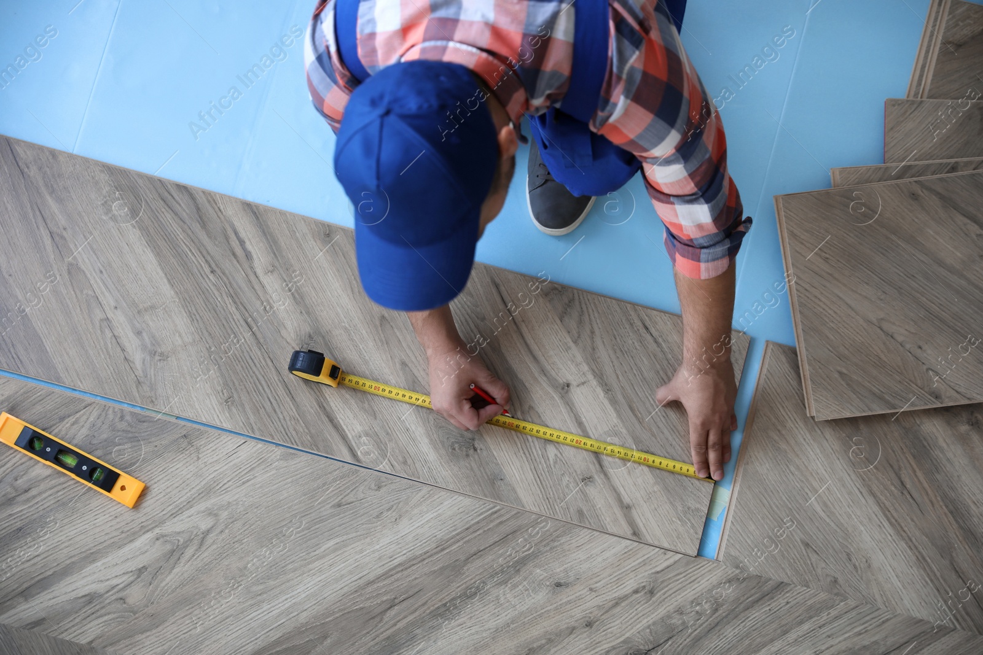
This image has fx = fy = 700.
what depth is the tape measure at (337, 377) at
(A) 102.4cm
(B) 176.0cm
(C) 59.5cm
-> (A)
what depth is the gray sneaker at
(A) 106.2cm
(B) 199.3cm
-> (A)
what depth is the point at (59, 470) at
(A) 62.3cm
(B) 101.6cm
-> (B)
